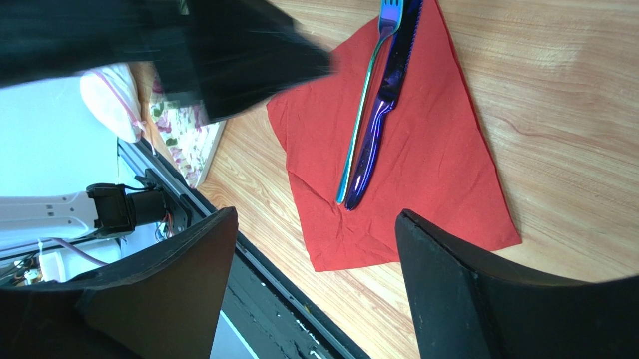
Q: Is the red paper napkin at (433,178) at a distance of more than 0.3 m from the gripper's fingertips, in a straight line?
A: no
Q: In the camera's frame, what displacement brings the red paper napkin at (433,178) to where the knife at (387,96) is? Give left/right, up/down and forward/back. (Unit: m) Use signs: + is right and down and forward.
A: (-0.032, -0.067, +0.015)
